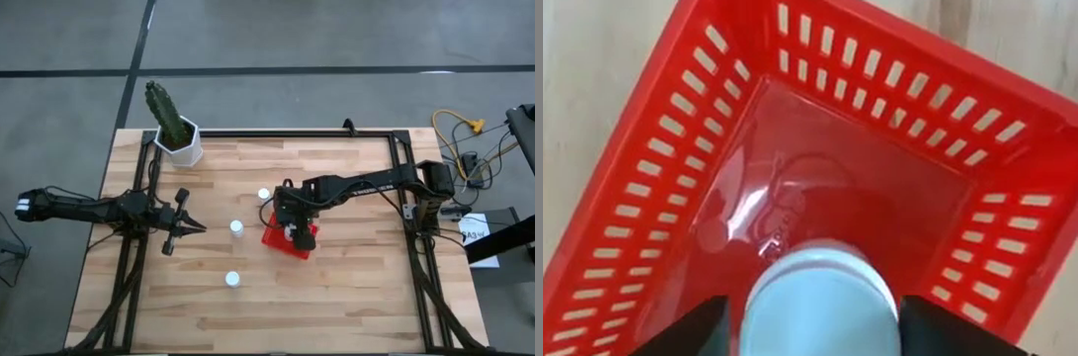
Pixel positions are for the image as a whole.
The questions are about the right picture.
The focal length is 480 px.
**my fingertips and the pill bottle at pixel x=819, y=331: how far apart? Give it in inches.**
About 0.7 in.

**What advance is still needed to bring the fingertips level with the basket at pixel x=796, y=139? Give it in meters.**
Looks like 0.080 m.

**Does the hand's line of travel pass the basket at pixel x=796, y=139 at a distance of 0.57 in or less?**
no

